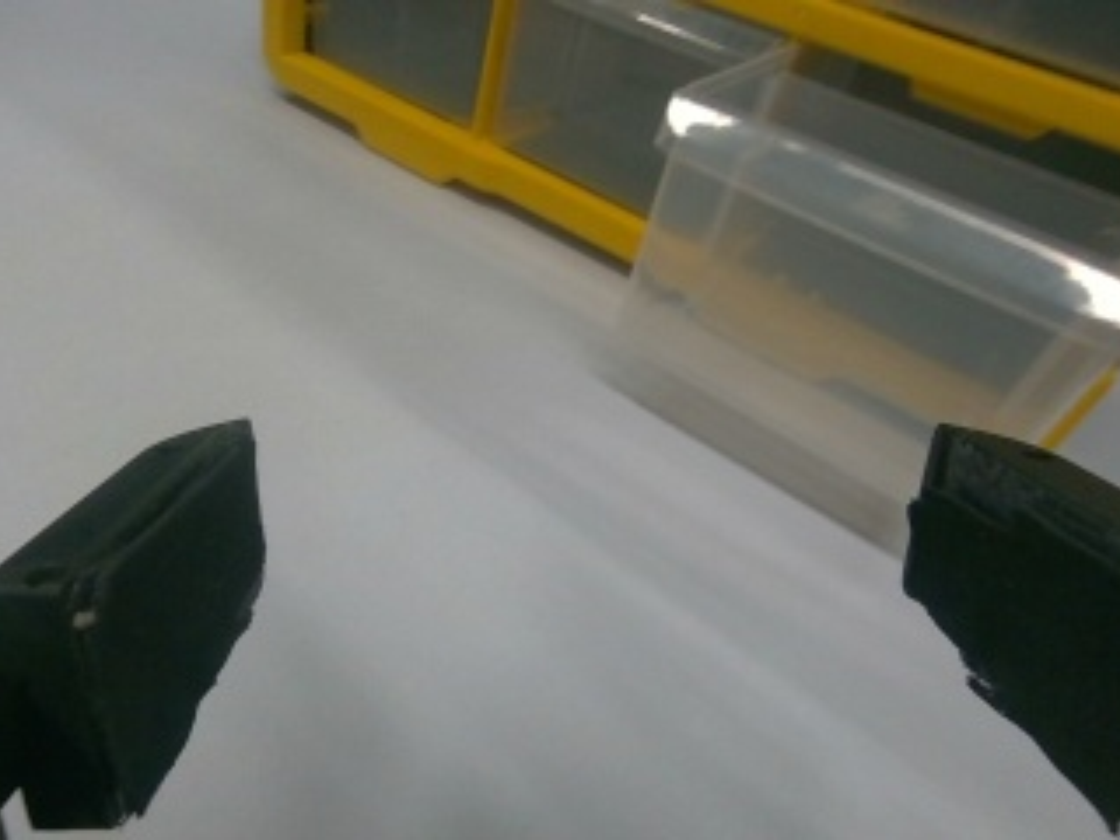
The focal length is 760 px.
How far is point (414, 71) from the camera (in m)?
0.355
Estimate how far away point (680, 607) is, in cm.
19.9
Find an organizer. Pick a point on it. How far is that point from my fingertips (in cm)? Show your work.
Where the fingertips would meet: pixel (566, 463), depth ≈ 11.2 cm
Organizer: pixel (897, 285), depth ≈ 18.5 cm
Forward = object depth - fingertip depth = 18.5 - 11.2 = 7.3 cm
Right of the fingertips ≈ 8.7 cm
Down from the fingertips ≈ -3.9 cm
Distance = √(forward² + right² + down²) = √(7.3² + 8.7² + (-3.9)²) = 12.0 cm
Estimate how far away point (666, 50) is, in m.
0.279
